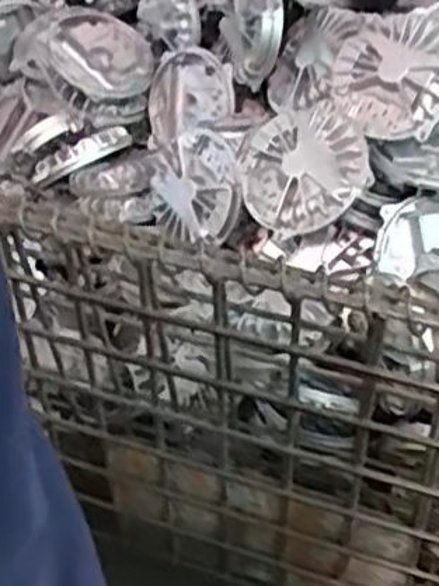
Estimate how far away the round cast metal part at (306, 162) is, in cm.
73.2
